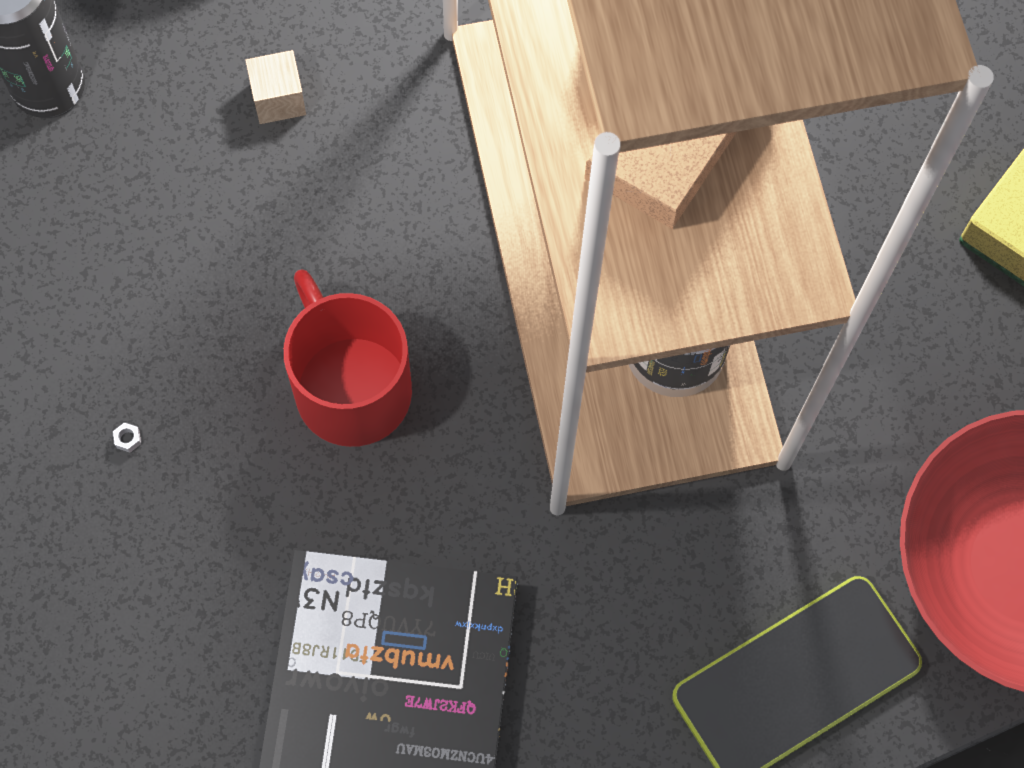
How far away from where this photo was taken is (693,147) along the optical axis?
0.984m

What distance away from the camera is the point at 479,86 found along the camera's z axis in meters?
1.307

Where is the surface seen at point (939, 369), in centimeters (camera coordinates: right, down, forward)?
(29.0, -1.0, 125.0)

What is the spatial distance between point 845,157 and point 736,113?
0.592 meters

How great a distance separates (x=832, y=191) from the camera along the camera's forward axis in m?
1.294

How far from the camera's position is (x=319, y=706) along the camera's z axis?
3.747ft

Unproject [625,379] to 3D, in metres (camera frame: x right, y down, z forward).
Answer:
(0.076, -0.003, 1.233)

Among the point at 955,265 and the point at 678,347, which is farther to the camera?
the point at 955,265

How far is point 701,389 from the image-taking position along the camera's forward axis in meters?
1.228

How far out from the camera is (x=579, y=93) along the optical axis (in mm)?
1020

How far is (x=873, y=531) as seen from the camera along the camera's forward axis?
3.970 ft

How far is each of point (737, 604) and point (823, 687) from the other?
0.076m

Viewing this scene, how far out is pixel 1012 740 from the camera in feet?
6.299

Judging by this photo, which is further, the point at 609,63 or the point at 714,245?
the point at 714,245

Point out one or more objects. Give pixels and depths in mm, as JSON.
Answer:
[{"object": "phone", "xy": [797, 678], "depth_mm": 1168}, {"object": "block", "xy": [276, 87], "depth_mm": 1278}]

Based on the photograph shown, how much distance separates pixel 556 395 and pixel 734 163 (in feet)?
0.892

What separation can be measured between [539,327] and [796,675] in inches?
11.26

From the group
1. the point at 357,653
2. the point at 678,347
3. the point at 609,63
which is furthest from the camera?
the point at 357,653
